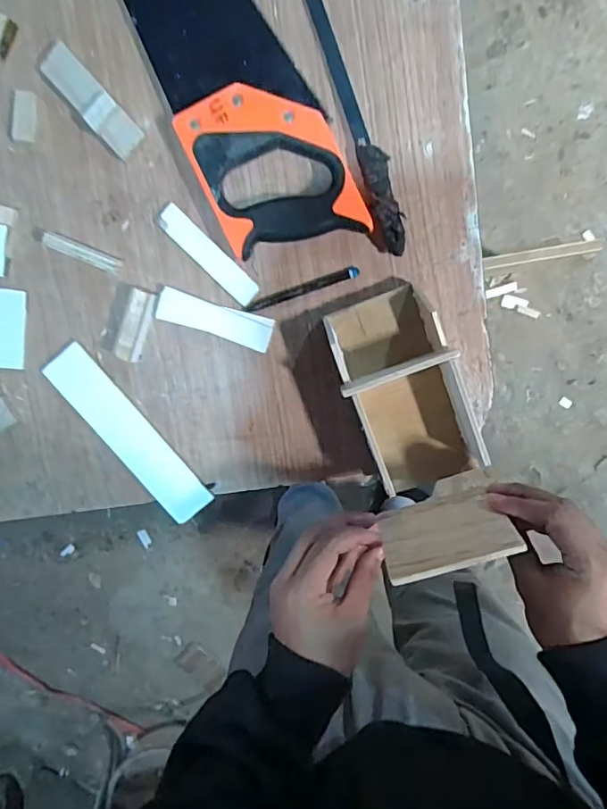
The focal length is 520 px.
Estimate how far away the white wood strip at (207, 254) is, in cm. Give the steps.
Edges: (161, 211), (253, 299)
True size ≈ 10.9 cm
Size in pixels = √((253 − 161)² + (299 − 211)²) = 127 px
Depth = focal length × true size ÷ size in pixels = 520 × 10.9 ÷ 127 = 44.6 cm
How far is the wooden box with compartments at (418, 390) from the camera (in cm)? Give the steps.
Edges: (353, 305), (430, 492)
True size ≈ 16.8 cm
Size in pixels = √((430 − 353)² + (492 − 305)²) = 202 px
Depth = focal length × true size ÷ size in pixels = 520 × 16.8 ÷ 202 = 43.2 cm
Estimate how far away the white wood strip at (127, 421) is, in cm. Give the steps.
Edges: (58, 355), (198, 513)
True size ≈ 19.3 cm
Size in pixels = √((198 − 58)² + (513 − 355)²) = 211 px
Depth = focal length × true size ÷ size in pixels = 520 × 19.3 ÷ 211 = 47.6 cm
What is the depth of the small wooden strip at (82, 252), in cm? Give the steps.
Edges: (41, 236), (120, 268)
True size ≈ 7.3 cm
Size in pixels = √((120 − 41)² + (268 − 236)²) = 85 px
Depth = focal length × true size ÷ size in pixels = 520 × 7.3 ÷ 85 = 44.7 cm
